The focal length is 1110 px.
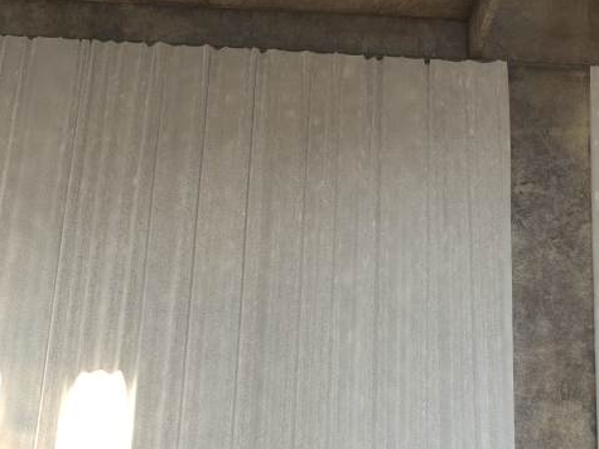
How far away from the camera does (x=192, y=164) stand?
1312 cm

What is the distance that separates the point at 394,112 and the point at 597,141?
7.84 feet

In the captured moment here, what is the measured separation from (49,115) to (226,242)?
2.69 metres

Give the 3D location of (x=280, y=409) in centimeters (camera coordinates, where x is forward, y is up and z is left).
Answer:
(1191, -200, 20)

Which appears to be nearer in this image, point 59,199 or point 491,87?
point 59,199

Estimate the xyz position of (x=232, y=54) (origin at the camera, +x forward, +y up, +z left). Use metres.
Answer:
(13.79, 2.05, 0.83)

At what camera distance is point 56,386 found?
1190cm

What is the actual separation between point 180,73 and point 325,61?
1.76 m

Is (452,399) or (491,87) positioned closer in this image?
(452,399)

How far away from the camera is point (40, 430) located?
38.0 feet

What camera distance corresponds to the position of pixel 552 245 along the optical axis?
13.2 metres

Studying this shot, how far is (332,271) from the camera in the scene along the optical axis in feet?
41.6

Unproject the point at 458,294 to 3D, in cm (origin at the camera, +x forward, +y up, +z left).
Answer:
(1263, -80, -177)

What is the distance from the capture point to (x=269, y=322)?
12.3 meters

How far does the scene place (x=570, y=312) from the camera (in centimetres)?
1281

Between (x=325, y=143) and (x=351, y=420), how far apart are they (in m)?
3.37

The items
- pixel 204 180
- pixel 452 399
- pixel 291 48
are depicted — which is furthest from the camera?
pixel 291 48

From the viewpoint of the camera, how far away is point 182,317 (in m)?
12.3

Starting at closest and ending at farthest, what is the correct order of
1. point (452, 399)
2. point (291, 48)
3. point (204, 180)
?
point (452, 399) → point (204, 180) → point (291, 48)

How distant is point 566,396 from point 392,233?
264cm

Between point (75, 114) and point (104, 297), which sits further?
point (75, 114)

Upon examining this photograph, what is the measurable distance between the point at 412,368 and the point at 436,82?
364cm

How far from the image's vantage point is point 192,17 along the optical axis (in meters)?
14.2
